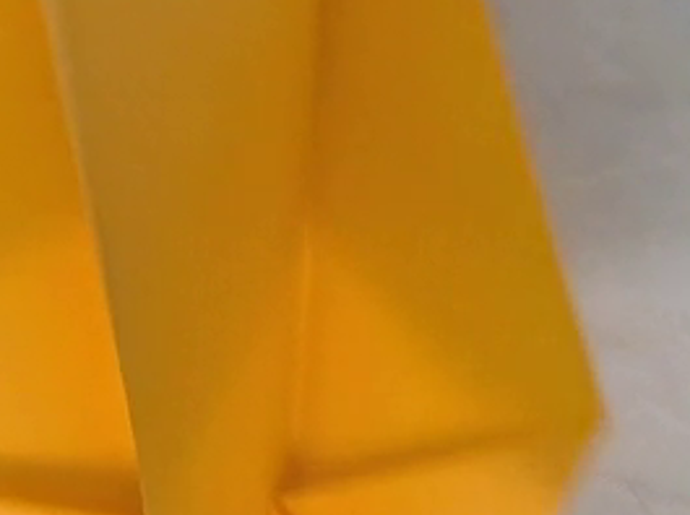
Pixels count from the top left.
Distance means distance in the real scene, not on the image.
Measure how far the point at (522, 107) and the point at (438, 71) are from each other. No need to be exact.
approx. 0.02 m
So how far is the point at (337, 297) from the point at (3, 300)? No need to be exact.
approx. 0.05 m
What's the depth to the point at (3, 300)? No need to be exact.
approx. 0.14 m
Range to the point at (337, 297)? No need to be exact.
approx. 0.14 m
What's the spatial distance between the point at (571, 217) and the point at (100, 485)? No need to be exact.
approx. 0.08 m
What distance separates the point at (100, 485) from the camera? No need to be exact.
approx. 0.15 m
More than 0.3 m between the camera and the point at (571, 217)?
no
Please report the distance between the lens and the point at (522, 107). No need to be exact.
approx. 0.15 m
